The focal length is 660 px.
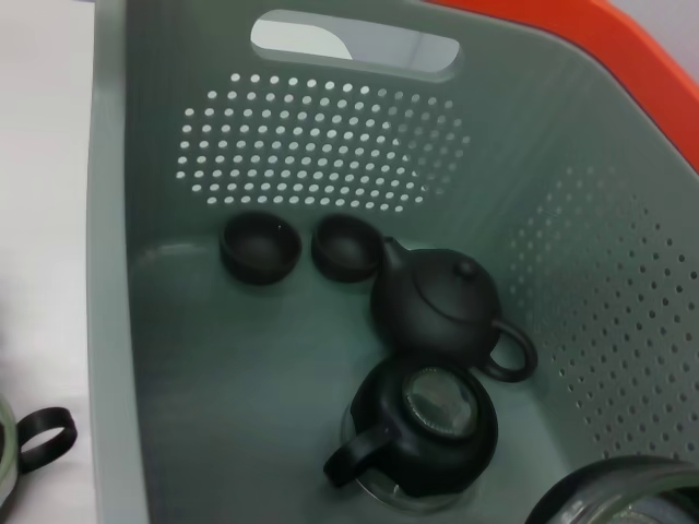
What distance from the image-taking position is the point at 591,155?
14.31 inches

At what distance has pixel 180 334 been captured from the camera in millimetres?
366

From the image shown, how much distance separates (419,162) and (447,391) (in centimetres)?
14.8

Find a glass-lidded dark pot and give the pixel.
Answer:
(421, 426)

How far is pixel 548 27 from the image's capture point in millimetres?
354

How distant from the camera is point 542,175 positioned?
15.66 inches

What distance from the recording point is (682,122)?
1.010 feet

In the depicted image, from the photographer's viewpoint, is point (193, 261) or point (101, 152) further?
point (193, 261)

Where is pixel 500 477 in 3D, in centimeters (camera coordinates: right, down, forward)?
(8.0, 11.7, 36.8)

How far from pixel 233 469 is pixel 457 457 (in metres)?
0.109

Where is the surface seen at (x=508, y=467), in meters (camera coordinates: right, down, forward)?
(0.085, 0.113, 0.374)

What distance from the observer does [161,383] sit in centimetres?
34.3

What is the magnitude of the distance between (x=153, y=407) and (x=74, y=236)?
12.1cm

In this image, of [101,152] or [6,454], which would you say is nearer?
[101,152]

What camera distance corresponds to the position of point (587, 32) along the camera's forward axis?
34.5 cm

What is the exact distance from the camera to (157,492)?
1.008 feet

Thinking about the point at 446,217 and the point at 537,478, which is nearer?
the point at 537,478

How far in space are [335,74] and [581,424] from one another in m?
0.237
